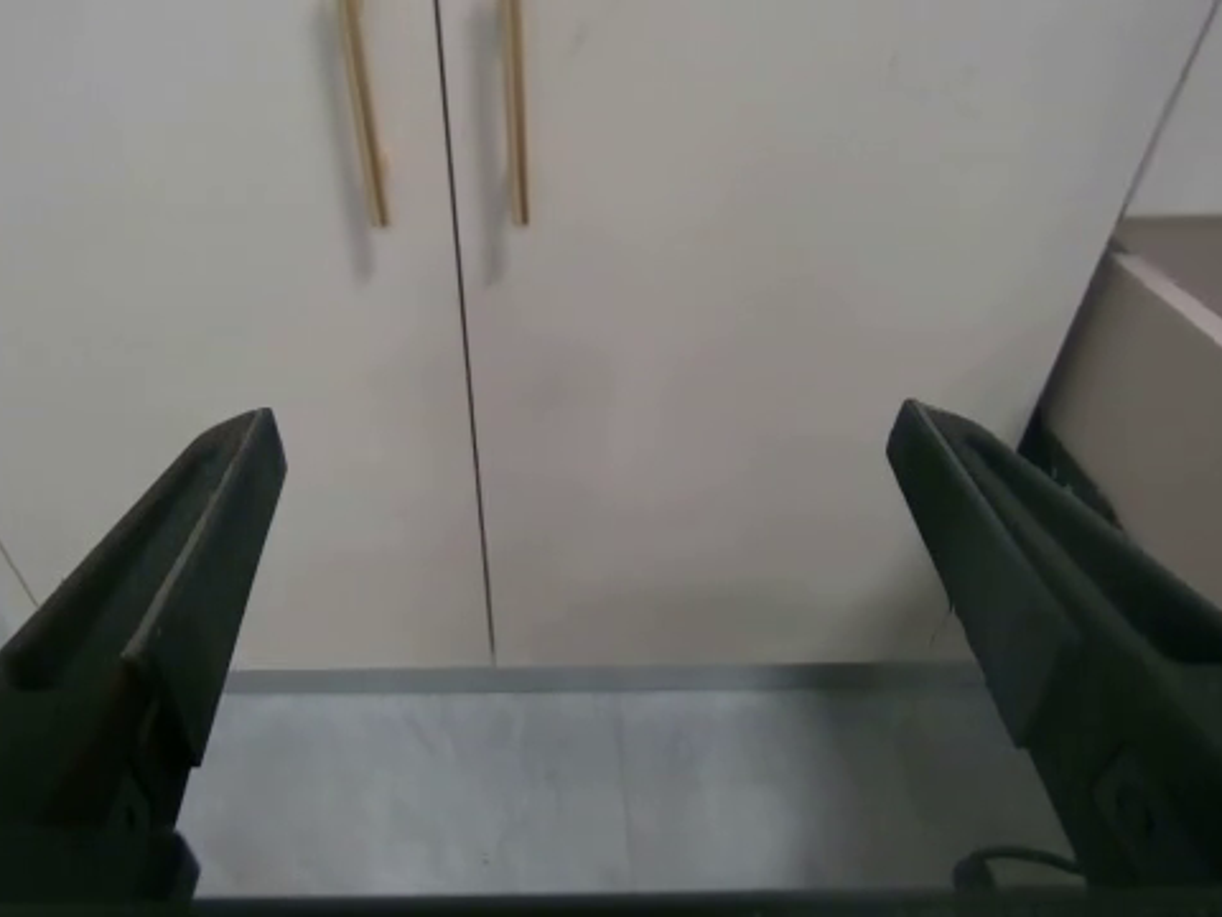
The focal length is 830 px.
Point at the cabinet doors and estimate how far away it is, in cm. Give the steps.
Pixel: (739, 383)
Endpoints: (472, 331), (1065, 331)
Size in the image = 1065 − 472 = 593 px
Physical size ≈ 38.5 cm
Depth = focal length × physical size ÷ size in the image = 830 × 38.5 ÷ 593 = 53.9 cm
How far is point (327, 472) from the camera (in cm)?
59.7
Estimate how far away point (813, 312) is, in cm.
52.1
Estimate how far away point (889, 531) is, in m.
0.641
